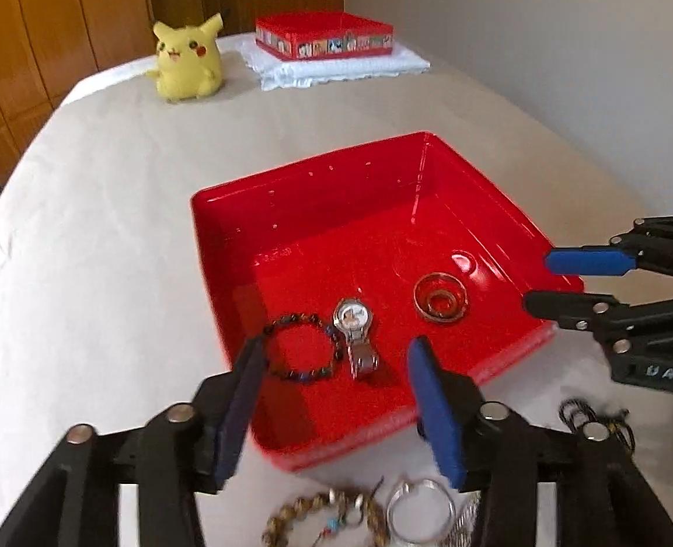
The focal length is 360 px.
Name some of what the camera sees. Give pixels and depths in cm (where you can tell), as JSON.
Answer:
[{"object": "red tray", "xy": [313, 187], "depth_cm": 33.7}, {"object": "white folded cloth", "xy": [337, 73], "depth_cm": 58.9}, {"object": "red box", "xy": [325, 35], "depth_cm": 57.8}, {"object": "silver bangle", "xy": [421, 514]}, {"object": "brown bead bracelet", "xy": [325, 543]}, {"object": "yellow plush toy", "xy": [188, 58], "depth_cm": 48.3}]

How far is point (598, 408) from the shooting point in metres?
0.221

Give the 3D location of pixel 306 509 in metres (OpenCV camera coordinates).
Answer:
(-0.019, 0.151, 0.192)

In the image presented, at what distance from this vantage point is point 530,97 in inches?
41.64

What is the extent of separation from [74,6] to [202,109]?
166.8 centimetres

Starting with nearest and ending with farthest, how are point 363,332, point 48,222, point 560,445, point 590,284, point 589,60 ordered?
point 560,445
point 363,332
point 590,284
point 48,222
point 589,60

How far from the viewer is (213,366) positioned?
0.258 meters

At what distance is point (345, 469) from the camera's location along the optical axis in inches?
8.39

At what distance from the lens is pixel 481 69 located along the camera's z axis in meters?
1.238

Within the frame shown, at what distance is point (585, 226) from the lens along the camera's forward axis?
1.160 ft

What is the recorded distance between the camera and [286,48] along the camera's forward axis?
1.921ft

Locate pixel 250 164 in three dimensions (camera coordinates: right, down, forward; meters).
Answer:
(-0.107, -0.134, 0.421)

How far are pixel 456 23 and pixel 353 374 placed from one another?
160.6 cm

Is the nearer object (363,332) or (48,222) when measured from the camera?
(363,332)

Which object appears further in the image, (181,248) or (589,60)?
(589,60)

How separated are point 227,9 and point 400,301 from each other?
8.393 feet

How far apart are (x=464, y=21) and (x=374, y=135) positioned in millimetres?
1241

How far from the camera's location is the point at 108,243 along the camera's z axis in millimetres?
339
